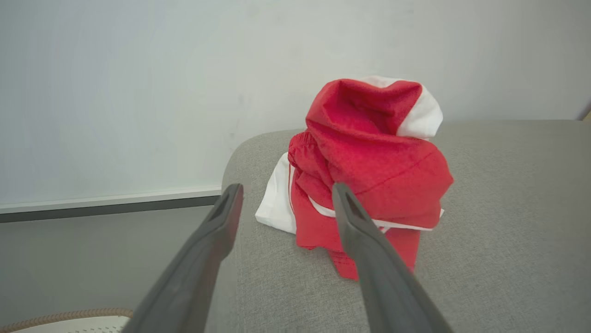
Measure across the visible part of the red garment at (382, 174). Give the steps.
True size ≈ 14.6 cm
Opposite edges: (292, 186), (447, 166)
Apparent size = √((447 − 292)² + (186 − 166)²) = 156 px
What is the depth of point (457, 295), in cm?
20.8
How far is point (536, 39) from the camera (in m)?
0.540
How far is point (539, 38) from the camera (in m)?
0.539
